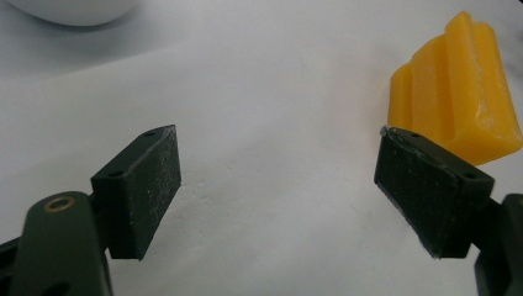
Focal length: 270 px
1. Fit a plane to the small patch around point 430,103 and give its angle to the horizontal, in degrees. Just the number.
88
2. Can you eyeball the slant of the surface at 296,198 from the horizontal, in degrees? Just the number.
0
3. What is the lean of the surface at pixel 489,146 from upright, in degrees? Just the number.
14
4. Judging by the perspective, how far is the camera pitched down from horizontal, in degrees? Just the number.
58
